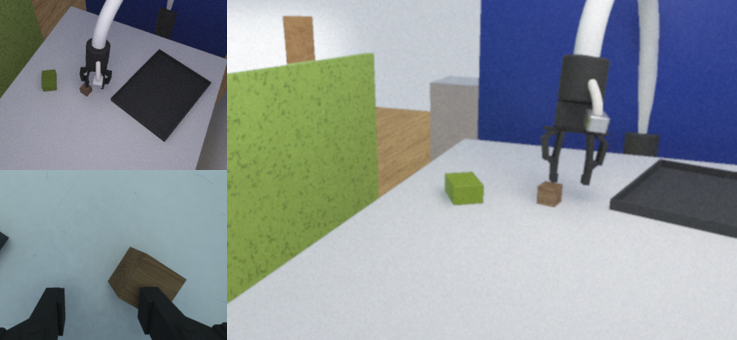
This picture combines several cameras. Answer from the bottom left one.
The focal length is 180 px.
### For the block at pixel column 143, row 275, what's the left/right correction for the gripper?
It comes to 25 mm to the right.

